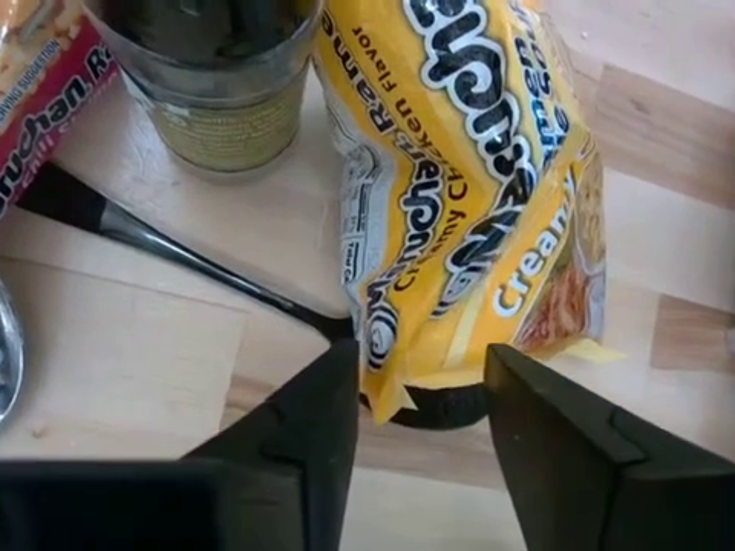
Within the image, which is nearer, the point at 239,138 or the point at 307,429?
the point at 307,429

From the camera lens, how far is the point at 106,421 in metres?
0.15

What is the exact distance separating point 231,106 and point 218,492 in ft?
0.30

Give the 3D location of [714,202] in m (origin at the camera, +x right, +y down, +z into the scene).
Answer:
(0.149, -0.031, 0.209)

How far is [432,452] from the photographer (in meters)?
0.18

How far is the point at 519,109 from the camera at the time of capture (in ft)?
0.34

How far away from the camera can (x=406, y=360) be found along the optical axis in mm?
108

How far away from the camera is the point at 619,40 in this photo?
0.20m

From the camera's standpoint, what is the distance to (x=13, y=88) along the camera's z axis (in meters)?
0.12

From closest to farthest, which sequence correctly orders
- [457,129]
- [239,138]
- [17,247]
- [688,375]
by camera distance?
1. [457,129]
2. [239,138]
3. [17,247]
4. [688,375]

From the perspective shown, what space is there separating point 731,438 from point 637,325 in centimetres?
6.5

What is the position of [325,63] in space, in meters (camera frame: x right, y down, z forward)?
(-0.009, -0.048, 0.111)

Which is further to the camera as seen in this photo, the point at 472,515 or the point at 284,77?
the point at 472,515

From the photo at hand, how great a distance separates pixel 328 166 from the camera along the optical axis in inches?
6.86

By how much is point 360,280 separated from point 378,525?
0.10 metres

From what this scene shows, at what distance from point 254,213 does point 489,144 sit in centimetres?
9.1

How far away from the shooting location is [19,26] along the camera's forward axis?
0.12 meters
